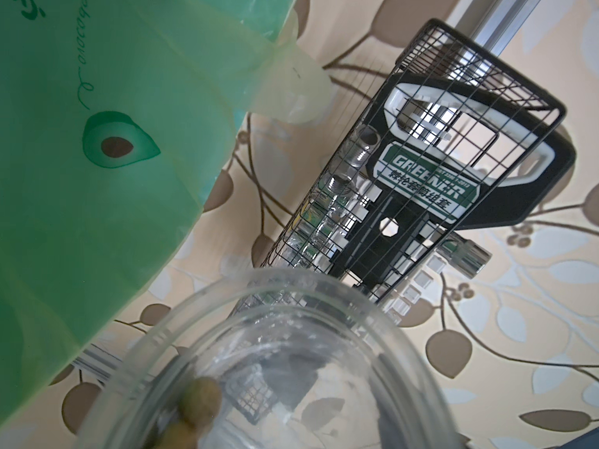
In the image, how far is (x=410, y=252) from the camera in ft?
0.705

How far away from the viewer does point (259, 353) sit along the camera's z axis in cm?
9.8

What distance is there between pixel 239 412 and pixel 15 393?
74 mm

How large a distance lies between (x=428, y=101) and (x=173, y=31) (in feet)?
0.580

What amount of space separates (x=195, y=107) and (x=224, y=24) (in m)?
0.041

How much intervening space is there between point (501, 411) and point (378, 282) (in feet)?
1.496

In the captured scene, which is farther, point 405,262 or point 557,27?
point 557,27

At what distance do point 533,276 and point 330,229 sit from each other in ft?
1.097

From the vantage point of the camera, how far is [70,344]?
9.7 centimetres

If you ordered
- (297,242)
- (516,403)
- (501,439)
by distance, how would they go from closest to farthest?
(297,242), (516,403), (501,439)

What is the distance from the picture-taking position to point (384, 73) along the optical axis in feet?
1.040

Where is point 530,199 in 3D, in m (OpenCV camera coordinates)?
(0.147, -0.015, 0.181)

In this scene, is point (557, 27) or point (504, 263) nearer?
point (557, 27)

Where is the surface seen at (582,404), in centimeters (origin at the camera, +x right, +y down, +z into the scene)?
(44.5, 26.6, 45.5)

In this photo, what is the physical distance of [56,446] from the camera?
1.391 feet

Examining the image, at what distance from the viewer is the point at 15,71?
0.446 feet

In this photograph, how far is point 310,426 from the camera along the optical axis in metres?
0.064

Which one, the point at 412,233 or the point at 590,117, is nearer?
the point at 412,233

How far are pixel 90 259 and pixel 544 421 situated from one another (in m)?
0.688

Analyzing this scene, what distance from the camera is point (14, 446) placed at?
40.1 centimetres

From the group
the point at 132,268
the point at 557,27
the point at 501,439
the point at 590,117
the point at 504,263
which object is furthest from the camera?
the point at 501,439

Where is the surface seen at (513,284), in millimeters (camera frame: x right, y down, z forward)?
(299, 79, 396)

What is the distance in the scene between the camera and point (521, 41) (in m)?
0.300
